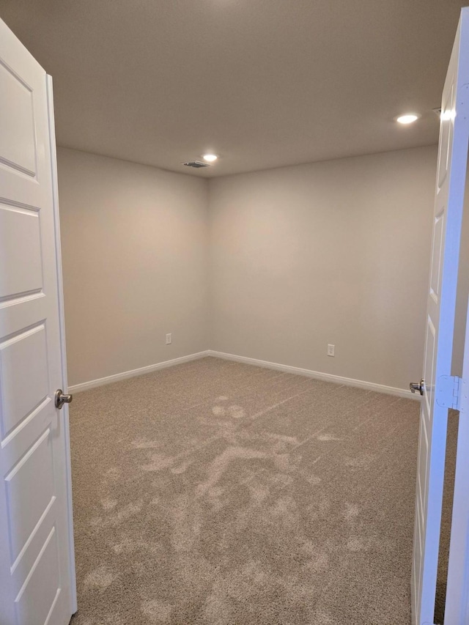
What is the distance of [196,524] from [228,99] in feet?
8.41

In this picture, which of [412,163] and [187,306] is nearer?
[412,163]

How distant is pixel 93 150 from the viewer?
4.14 meters

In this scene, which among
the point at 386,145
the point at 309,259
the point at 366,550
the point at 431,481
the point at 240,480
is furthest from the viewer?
the point at 309,259

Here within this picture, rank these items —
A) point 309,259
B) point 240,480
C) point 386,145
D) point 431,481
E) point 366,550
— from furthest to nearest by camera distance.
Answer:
point 309,259
point 386,145
point 240,480
point 366,550
point 431,481

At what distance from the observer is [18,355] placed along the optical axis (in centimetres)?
118

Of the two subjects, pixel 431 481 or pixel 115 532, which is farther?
pixel 115 532

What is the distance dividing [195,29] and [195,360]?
4250mm

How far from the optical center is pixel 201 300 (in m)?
5.73

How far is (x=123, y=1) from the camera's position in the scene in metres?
1.69

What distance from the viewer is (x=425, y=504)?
1357mm

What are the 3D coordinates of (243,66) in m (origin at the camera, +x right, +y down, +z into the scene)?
(0.05, -1.32, 2.25)

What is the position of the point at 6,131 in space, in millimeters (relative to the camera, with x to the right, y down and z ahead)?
(-603, -478, 1106)

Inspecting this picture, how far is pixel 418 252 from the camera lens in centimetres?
405

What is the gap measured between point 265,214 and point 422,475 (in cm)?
398

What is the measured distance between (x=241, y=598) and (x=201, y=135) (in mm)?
3220

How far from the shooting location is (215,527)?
221 centimetres

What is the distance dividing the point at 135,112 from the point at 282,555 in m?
2.90

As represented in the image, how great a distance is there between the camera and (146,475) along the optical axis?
2.72m

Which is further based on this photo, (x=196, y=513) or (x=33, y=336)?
(x=196, y=513)

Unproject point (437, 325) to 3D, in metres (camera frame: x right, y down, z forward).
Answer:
(0.60, 0.04, 1.23)

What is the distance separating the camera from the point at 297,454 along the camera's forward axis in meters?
3.02

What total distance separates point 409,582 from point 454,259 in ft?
5.02
